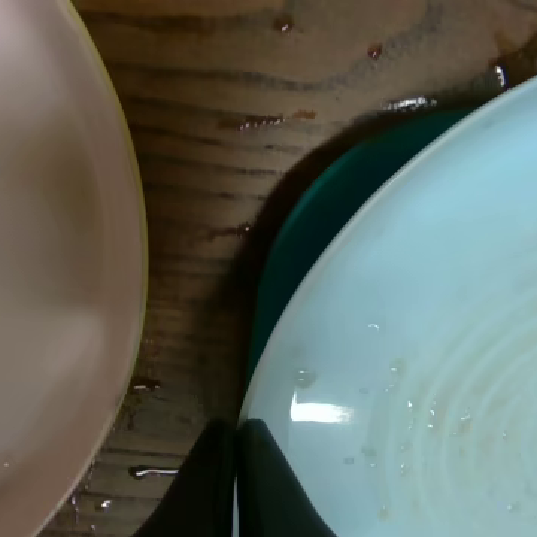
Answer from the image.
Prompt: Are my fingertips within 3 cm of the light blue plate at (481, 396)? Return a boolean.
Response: false

